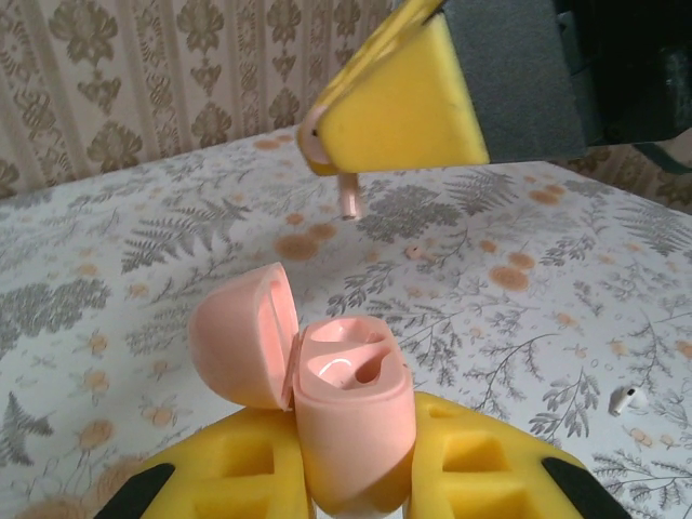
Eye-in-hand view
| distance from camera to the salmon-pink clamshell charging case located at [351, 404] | 0.06 m. |
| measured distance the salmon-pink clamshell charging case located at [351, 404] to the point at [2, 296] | 0.40 m. |
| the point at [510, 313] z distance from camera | 0.39 m. |
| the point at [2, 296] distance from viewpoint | 0.34 m. |
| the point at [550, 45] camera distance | 0.10 m. |
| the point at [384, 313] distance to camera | 0.37 m. |
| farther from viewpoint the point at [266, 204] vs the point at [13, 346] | The point at [266, 204]. |
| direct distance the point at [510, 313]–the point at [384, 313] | 0.12 m. |
